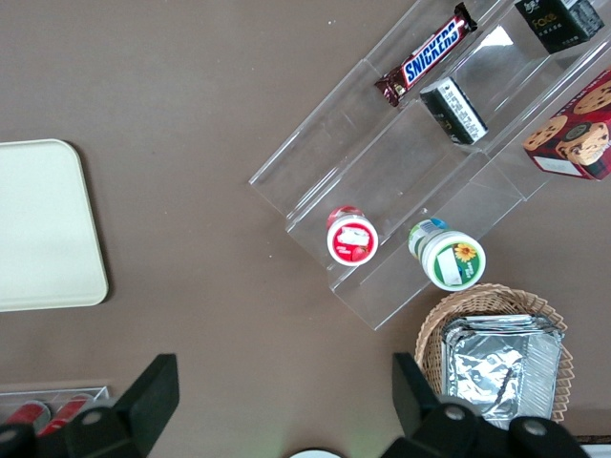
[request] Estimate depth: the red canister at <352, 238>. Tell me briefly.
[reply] It's roughly 39.5cm from the lens.
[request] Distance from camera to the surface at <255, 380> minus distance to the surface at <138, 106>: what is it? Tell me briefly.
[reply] Approximately 10.7cm.
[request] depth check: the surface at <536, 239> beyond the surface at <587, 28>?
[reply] Yes.
